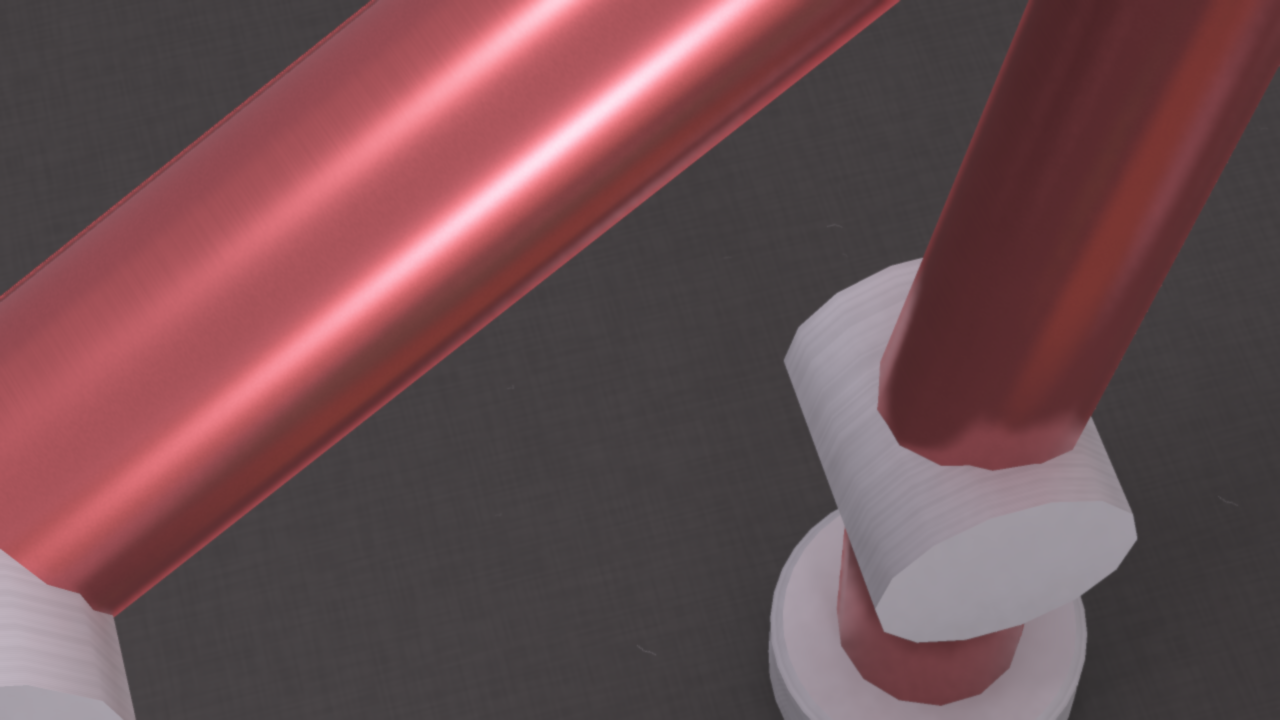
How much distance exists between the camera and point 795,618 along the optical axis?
3.161 ft

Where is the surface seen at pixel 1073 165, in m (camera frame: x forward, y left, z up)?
(0.702, -0.105, 0.047)

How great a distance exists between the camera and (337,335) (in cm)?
52.8

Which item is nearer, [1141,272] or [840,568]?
[1141,272]

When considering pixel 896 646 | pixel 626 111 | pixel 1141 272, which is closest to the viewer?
pixel 626 111

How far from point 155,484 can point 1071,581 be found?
1.292 feet

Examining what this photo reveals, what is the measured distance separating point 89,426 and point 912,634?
0.383 meters

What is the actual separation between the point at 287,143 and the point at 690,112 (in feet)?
0.241

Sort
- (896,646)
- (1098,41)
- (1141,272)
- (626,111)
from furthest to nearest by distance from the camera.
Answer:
(896,646), (1141,272), (1098,41), (626,111)

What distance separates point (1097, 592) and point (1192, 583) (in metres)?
0.033

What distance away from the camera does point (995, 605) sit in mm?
856

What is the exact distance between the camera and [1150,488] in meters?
1.026

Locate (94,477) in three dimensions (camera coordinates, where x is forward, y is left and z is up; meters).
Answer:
(0.528, 0.099, -0.021)

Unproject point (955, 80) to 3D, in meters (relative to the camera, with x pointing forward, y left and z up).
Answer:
(1.118, -0.122, 0.108)

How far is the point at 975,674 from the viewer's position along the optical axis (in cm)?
93.3

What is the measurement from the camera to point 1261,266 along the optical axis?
3.518 feet

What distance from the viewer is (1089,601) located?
1.004m

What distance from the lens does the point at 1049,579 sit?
0.851 metres

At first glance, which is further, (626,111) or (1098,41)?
(1098,41)

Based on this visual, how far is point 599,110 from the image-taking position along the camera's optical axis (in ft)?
1.713

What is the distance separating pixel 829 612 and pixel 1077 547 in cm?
14.5

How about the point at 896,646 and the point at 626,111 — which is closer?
the point at 626,111

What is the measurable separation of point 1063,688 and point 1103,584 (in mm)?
68
